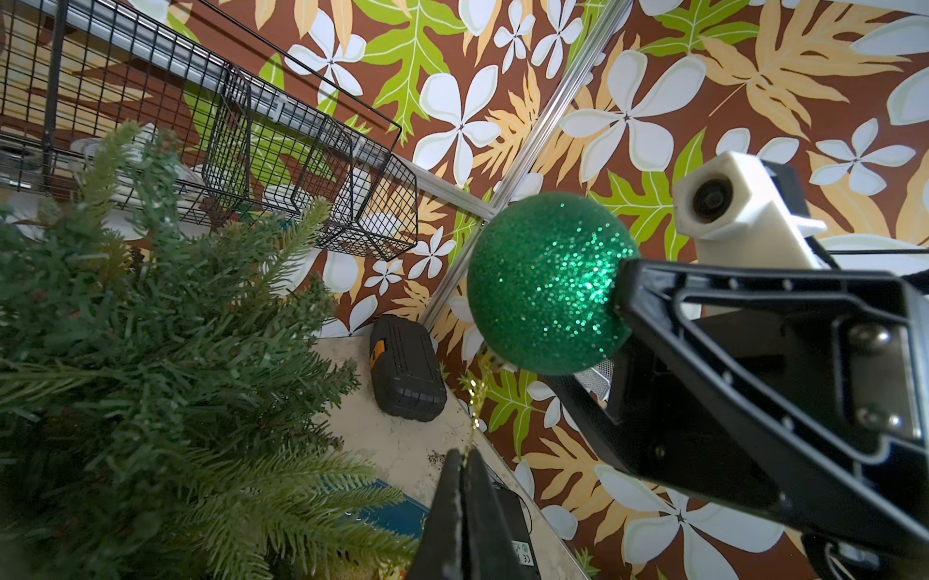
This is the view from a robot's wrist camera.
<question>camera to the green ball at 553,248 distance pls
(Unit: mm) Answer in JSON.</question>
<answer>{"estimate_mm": 89}</answer>
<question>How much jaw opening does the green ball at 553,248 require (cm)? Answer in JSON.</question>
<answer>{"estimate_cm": 4.2}</answer>
